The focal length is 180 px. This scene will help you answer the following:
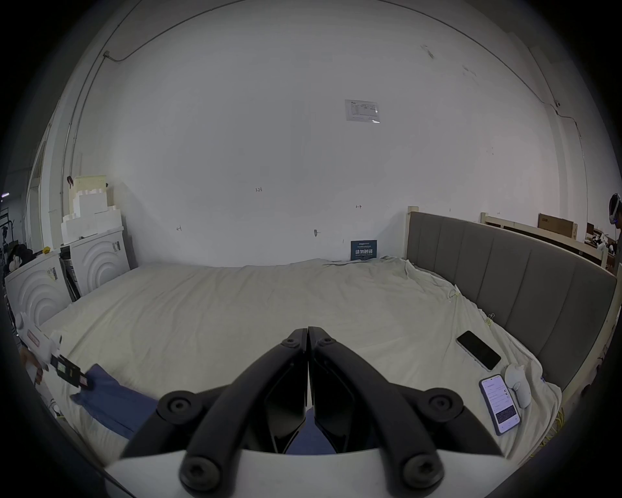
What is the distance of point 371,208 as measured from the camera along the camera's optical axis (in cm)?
109.7

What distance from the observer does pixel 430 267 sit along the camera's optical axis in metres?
0.782

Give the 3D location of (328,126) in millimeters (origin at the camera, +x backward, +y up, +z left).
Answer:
(-959, 747, -106)

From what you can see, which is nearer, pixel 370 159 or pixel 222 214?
pixel 370 159

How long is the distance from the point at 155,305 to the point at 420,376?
3.157 feet

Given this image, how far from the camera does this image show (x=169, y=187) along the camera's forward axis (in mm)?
1020

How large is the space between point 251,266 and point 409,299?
87.0 cm

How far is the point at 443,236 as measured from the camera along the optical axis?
2.264 feet

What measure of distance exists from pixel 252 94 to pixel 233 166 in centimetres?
51.2

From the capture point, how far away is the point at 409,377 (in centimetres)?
31.1

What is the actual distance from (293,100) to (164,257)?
146.3 cm

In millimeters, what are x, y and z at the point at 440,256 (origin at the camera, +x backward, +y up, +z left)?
(-706, -31, -587)

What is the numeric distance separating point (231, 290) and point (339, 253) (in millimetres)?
688

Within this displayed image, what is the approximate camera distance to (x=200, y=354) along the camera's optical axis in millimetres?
390

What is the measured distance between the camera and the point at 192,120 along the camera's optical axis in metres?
0.897

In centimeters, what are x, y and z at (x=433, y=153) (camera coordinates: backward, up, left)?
(-98.9, 67.3, -85.3)

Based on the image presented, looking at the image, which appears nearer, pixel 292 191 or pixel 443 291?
pixel 443 291

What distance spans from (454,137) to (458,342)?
4.665 ft

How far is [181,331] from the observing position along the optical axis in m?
0.464

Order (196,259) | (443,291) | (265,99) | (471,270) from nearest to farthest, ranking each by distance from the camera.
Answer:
(471,270), (443,291), (265,99), (196,259)

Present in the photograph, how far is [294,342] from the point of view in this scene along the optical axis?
0.288 feet

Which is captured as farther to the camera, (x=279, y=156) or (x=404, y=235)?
(x=404, y=235)

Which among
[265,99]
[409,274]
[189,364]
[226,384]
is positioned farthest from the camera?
[265,99]
